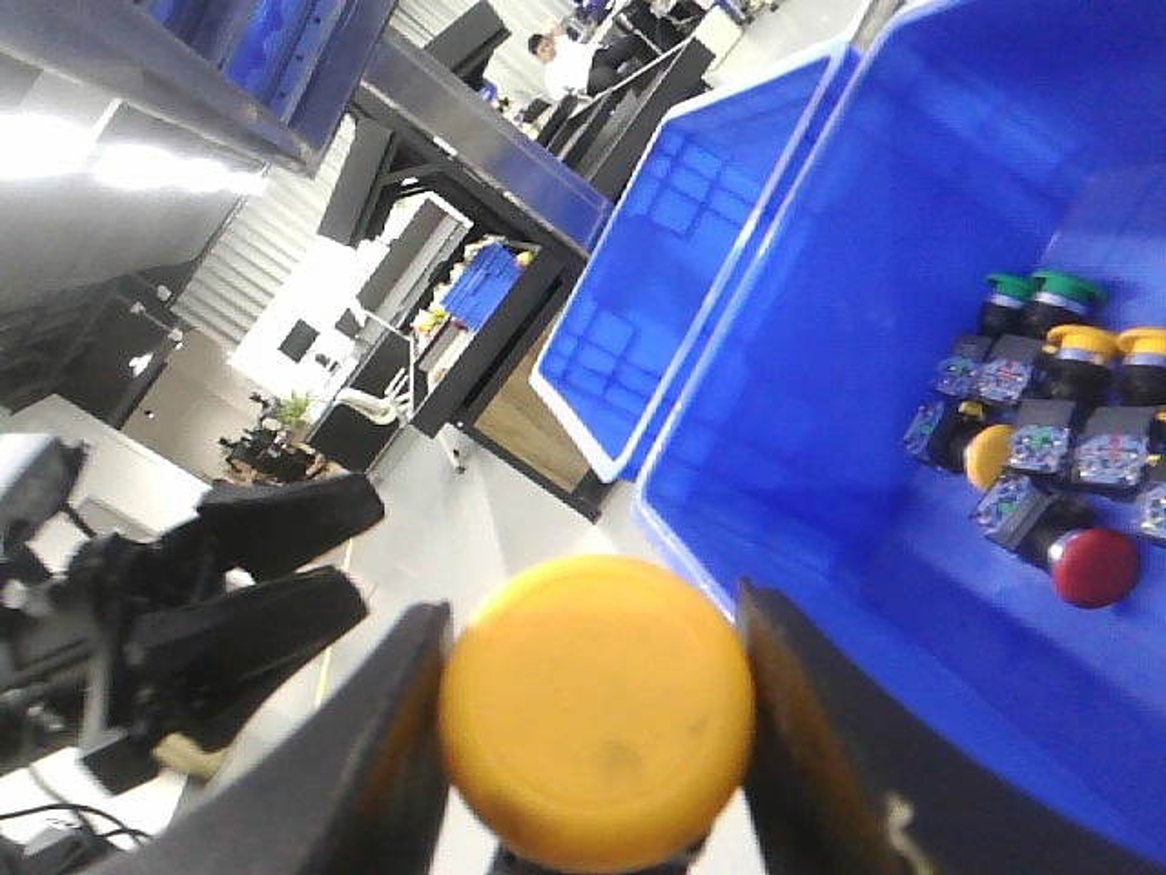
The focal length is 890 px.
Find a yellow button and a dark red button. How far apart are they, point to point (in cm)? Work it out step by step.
Yellow button: at (990, 451), depth ≈ 47.7 cm
Dark red button: at (1095, 573), depth ≈ 39.0 cm
Offset in the image plane ≈ 5.0 cm
Depth offset = 47.7 − 39.0 = 8.7 cm
Total distance = √(offset in the image plane² + depth offset²) = √(5.0² + 8.7²) = 10.0 cm
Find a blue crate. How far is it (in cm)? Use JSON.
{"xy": [722, 163], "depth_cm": 94.9}
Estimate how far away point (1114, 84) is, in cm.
44.5
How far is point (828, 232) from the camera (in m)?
0.528
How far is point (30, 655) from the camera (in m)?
0.293
